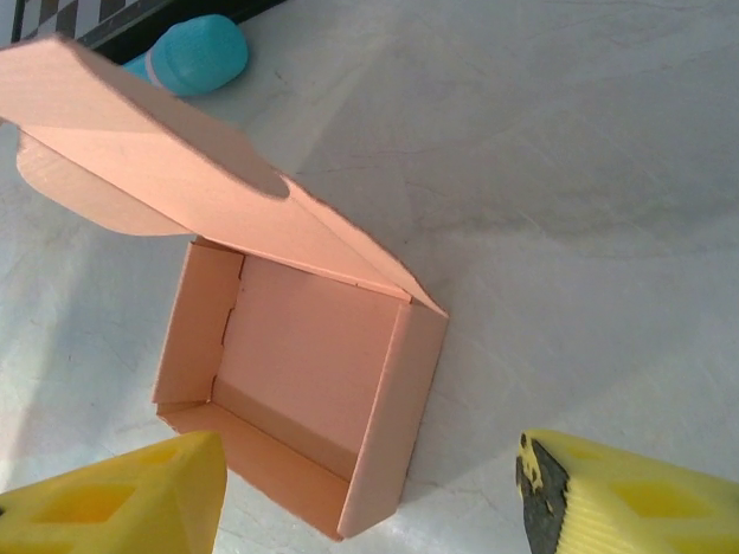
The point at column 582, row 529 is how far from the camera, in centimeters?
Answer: 6.8
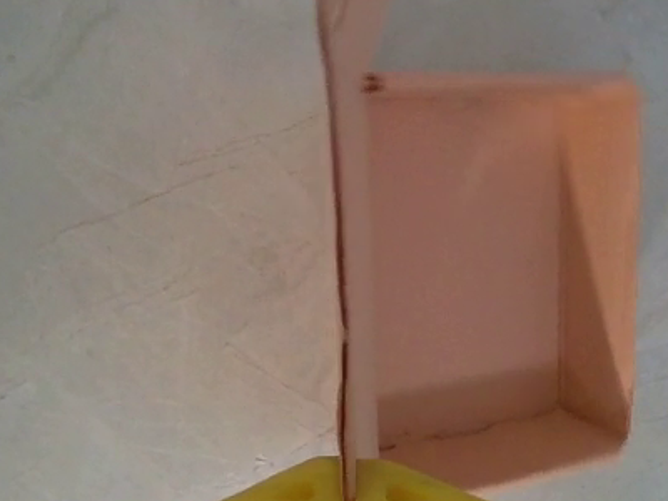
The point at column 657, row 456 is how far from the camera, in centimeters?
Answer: 32.0
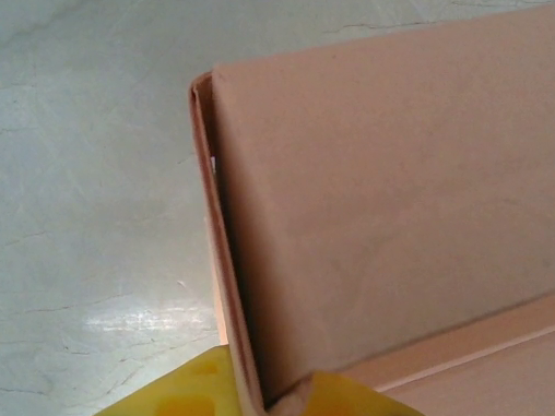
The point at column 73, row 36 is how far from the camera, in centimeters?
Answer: 14.9
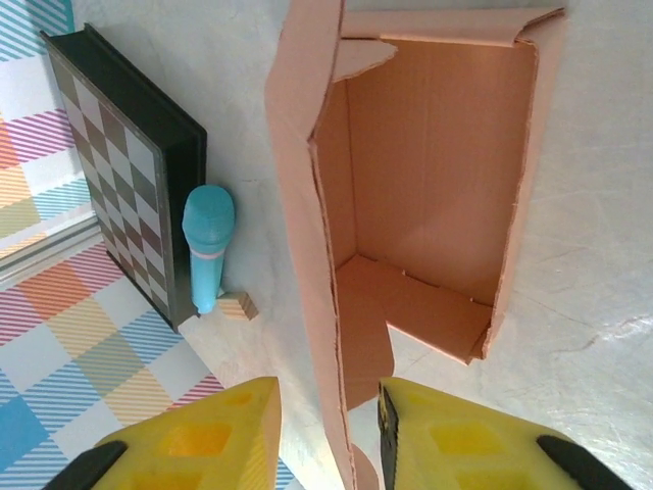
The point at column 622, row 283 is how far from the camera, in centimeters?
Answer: 17.1
